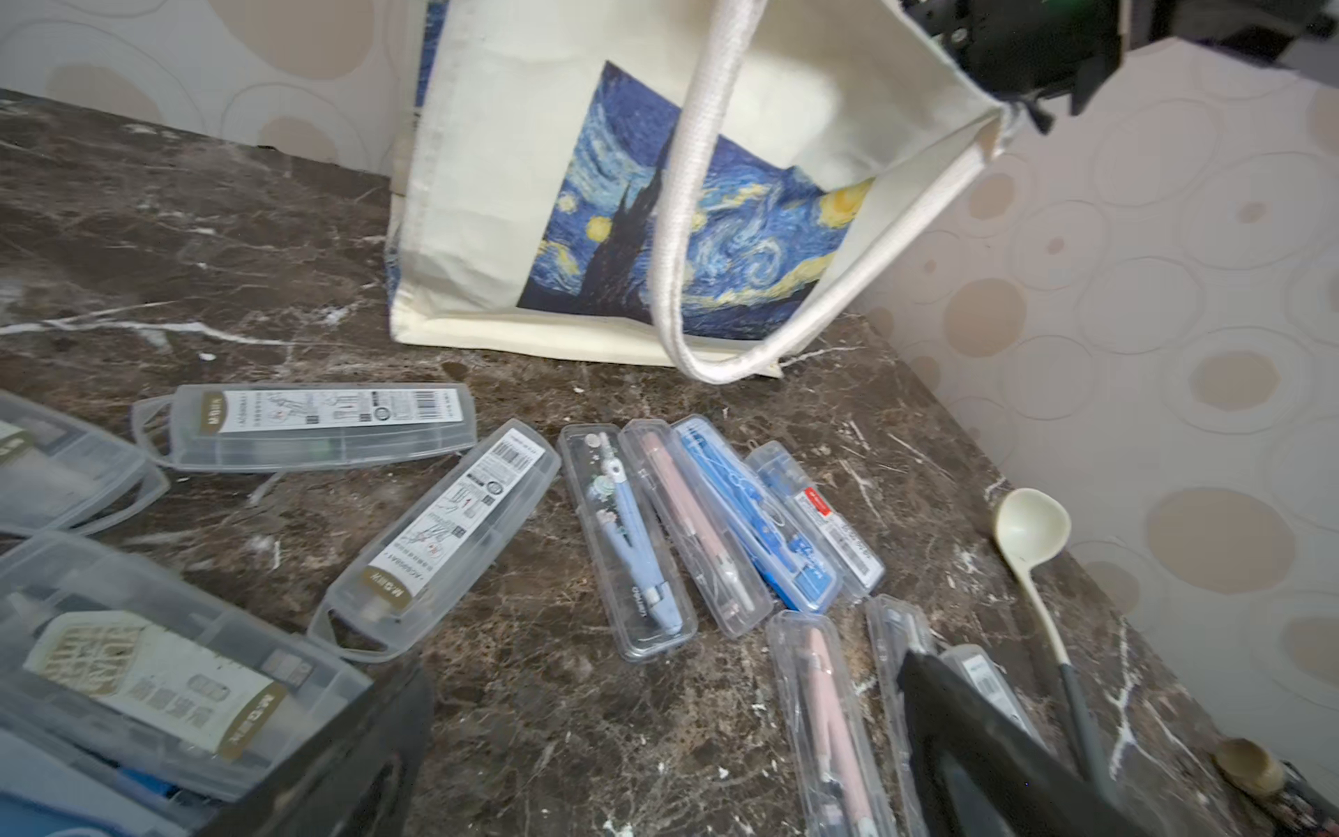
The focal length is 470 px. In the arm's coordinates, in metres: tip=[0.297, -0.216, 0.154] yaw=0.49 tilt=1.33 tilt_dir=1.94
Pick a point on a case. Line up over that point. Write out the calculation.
Case: at (420, 565)
Spot straight below the gripper: (503, 816)
Gap right in the picture ≈ -0.061 m
Gap up in the picture ≈ 0.077 m
Picture right, in the arm's axes = (cos(yaw), sin(yaw)) = (cos(0.49), sin(0.49)) = (0.882, 0.471)
Picture up, in the arm's axes = (-sin(yaw), cos(yaw)) = (-0.471, 0.882)
Move = gap right × picture right + gap up × picture up = -0.061 × (0.882, 0.471) + 0.077 × (-0.471, 0.882) = (-0.090, 0.039) m
Target = tip + move = (0.297, -0.216) + (-0.090, 0.039) = (0.207, -0.177) m
Length of the move = √((-0.090)² + 0.039²) = 0.098 m
Lined up already (within 0.02 m)? 0.098 ≥ 0.02, so no
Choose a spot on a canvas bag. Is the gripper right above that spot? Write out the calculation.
Canvas bag: at (579, 231)
Spot straight below the gripper: (503, 816)
Gap right in the picture ≈ -0.041 m, after correcting for the viewing angle (in raw pixels, the point is right of the landing spot)
Gap up in the picture ≈ 0.219 m
Picture right, in the arm's axes = (cos(yaw), sin(yaw)) = (cos(0.49), sin(0.49)) = (0.882, 0.471)
Picture up, in the arm's axes = (-sin(yaw), cos(yaw)) = (-0.471, 0.882)
Move = gap right × picture right + gap up × picture up = -0.041 × (0.882, 0.471) + 0.219 × (-0.471, 0.882) = (-0.139, 0.174) m
Target = tip + move = (0.297, -0.216) + (-0.139, 0.174) = (0.158, -0.042) m
Length of the move = √((-0.139)² + 0.174²) = 0.223 m
Lined up (within 0.02 m)? 0.223 ≥ 0.02, so no
